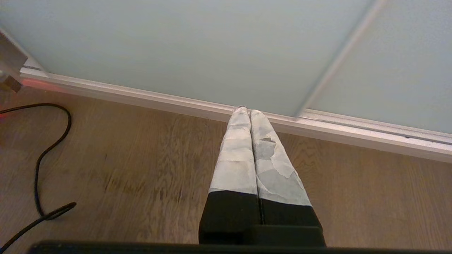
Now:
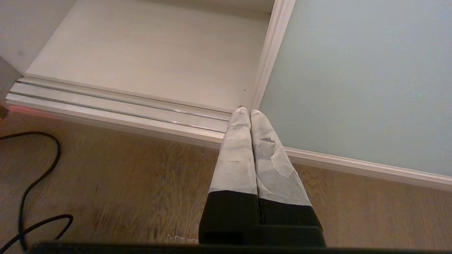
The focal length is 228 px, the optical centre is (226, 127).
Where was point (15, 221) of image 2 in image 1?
[31, 183]
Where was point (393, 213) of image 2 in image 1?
[385, 180]
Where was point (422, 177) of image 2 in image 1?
[412, 146]
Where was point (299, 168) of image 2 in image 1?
[296, 139]
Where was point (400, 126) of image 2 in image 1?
[388, 87]
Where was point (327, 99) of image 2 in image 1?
[321, 59]
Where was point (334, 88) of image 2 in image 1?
[327, 47]
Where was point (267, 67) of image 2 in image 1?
[266, 25]
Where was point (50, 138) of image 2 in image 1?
[61, 110]
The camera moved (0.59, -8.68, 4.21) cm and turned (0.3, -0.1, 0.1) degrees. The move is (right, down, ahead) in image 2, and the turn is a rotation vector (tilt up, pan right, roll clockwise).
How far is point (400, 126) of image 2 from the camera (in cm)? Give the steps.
In image 1: (388, 87)
Lens distortion: small
With the camera's turn undone = (388, 87) rotated by (-0.3, 0.1, -0.1) degrees = (388, 88)
Parallax in y = 88 − 126 = -38 px
Pixels from centre = 88 − 127 = -39 px
Depth = (focal length × move down − pixels from centre × move ahead) / parallax = (228 × (-8.68) − (-39) × 4.21) / (-38) = (-1979.04 − (-164.19)) / (-38) = -1814.85 / (-38) = 47.8 cm
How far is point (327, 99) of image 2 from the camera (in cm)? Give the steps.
In image 1: (321, 59)
Lens distortion: small
With the camera's turn undone = (321, 59) rotated by (-0.3, 0.1, -0.1) degrees = (321, 60)
Parallax in y = 60 − 99 = -39 px
Pixels from centre = 60 − 127 = -67 px
Depth = (focal length × move down − pixels from centre × move ahead) / parallax = (228 × (-8.68) − (-67) × 4.21) / (-39) = (-1979.04 − (-282.07)) / (-39) = -1696.97 / (-39) = 43.5 cm
